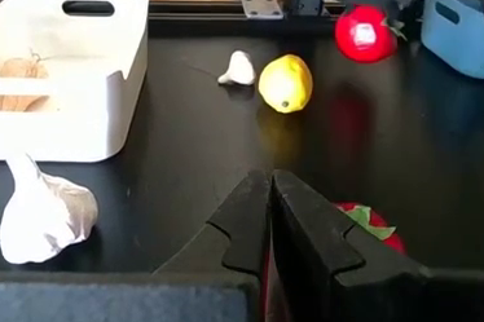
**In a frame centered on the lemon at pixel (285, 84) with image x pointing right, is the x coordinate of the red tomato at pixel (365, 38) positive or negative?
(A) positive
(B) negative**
A

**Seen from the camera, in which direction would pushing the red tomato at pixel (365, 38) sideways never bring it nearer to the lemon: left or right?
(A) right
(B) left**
A

